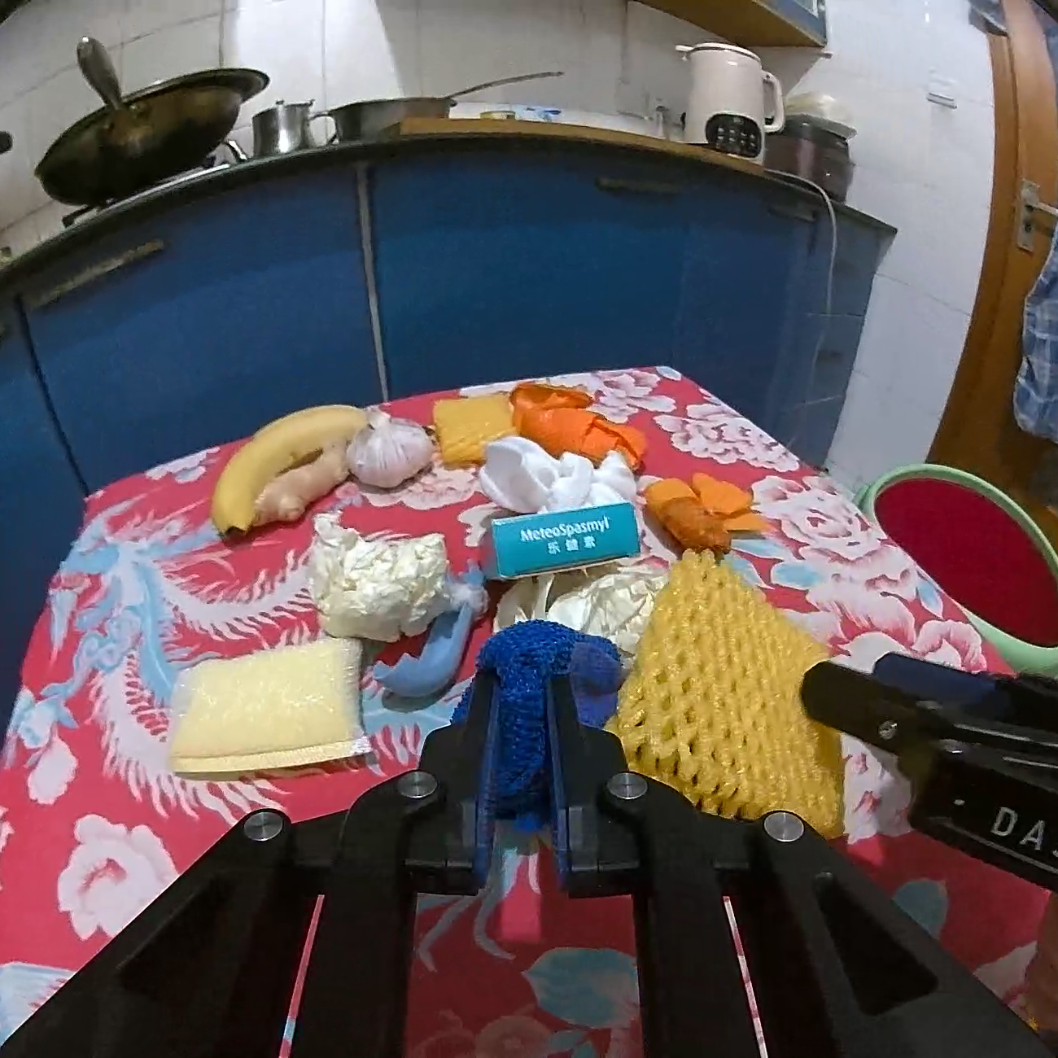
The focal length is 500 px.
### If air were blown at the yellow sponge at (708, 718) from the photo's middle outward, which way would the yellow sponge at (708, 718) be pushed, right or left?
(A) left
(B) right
B

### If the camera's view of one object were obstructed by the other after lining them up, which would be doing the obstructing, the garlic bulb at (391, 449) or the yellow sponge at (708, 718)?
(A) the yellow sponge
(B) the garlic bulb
A

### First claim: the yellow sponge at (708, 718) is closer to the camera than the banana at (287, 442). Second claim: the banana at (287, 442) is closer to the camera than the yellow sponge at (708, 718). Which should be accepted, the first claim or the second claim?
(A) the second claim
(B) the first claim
B

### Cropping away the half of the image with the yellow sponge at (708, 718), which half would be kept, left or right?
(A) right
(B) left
B

